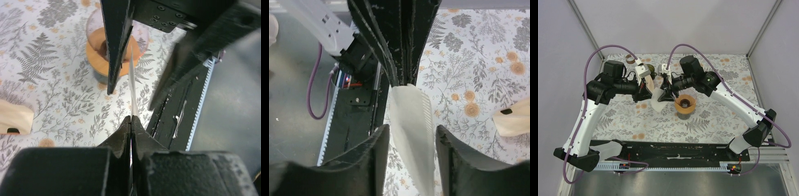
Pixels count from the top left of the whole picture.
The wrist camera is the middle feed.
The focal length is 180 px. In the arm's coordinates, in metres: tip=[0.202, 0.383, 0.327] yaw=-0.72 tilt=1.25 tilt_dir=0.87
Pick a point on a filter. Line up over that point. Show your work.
Filter: pixel (410, 121)
Going straight down, the gripper lands at: (412, 128)
Error right in the image ≈ 0.000 m
Error up in the image ≈ 0.001 m
Image right, in the arm's axes = (cos(yaw), sin(yaw)) = (cos(-0.72), sin(-0.72)) = (0.752, -0.659)
Image up, in the arm's axes = (-sin(yaw), cos(yaw)) = (0.659, 0.752)
Move = error right × image right + error up × image up = 0.000 × (0.752, -0.659) + 0.001 × (0.659, 0.752) = (0.001, 0.001) m
New position = tip + move = (0.202, 0.383) + (0.001, 0.001) = (0.203, 0.384) m
Length of the move = √(0.001² + 0.001²) = 0.001 m
Lined up before moving (within 0.02 m)? 0.001 < 0.02, so yes
